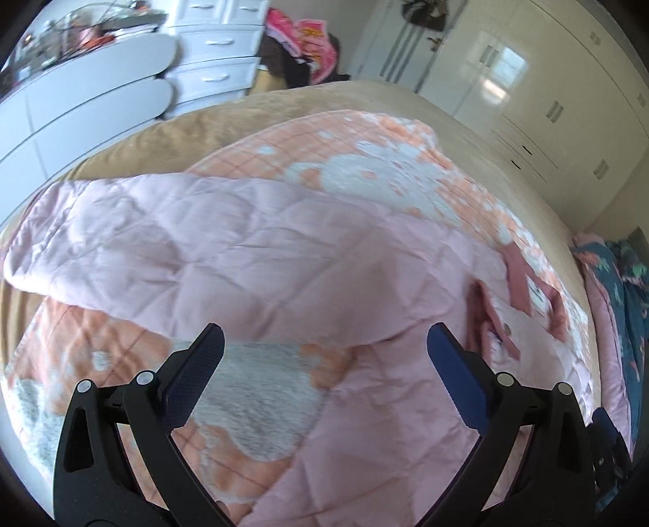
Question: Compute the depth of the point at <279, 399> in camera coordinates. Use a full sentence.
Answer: In camera coordinates, the point at <279, 399> has a depth of 6.4 in.

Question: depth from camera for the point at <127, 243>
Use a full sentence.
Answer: From the look of it, the point at <127, 243> is 5.9 in from the camera.

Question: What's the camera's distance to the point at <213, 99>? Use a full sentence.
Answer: The point at <213, 99> is at a depth of 39.0 in.

